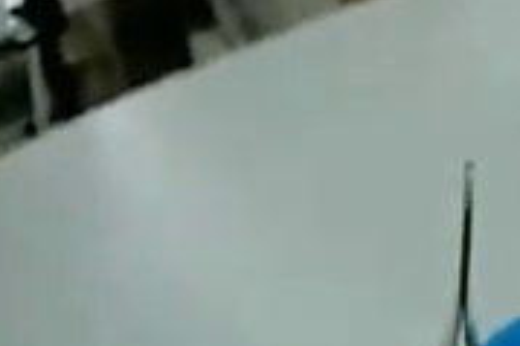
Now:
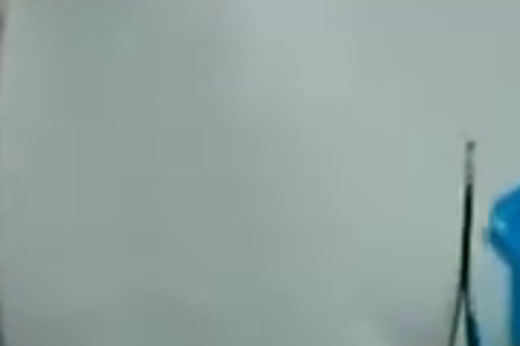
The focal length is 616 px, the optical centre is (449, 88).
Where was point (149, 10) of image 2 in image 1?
[18, 280]
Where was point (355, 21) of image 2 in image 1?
[196, 280]
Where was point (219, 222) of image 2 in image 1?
out of view
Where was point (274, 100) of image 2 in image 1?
out of view
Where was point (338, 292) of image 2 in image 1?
out of view
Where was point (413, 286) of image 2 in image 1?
out of view
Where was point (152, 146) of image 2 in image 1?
out of view
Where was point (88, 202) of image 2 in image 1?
out of view
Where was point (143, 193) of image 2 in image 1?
out of view
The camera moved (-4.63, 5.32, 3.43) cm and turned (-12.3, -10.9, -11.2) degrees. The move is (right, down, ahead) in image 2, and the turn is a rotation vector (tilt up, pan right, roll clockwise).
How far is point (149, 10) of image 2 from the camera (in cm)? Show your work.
Match in image 1: (18, 280)
Lens distortion: too large to triangulate
Depth ≈ 38.4 cm
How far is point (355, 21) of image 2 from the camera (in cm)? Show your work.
Match in image 1: (196, 280)
Lens distortion: too large to triangulate
Depth ≈ 35.4 cm
